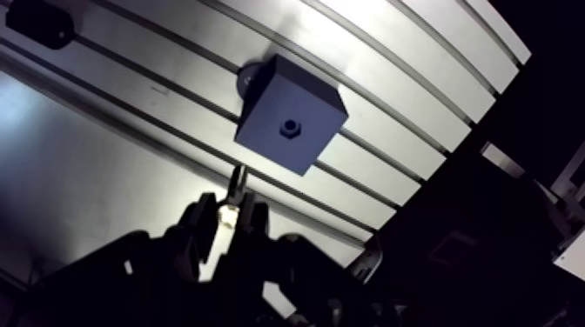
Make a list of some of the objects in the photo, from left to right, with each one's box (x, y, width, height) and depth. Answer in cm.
black plastic part: [6, 0, 70, 50]; 27.3 cm
blue-gray box: [235, 55, 113, 120]; 28.3 cm
black plastic part: [236, 63, 28, 36]; 32.2 cm
black hex nut: [279, 120, 22, 19]; 29.9 cm

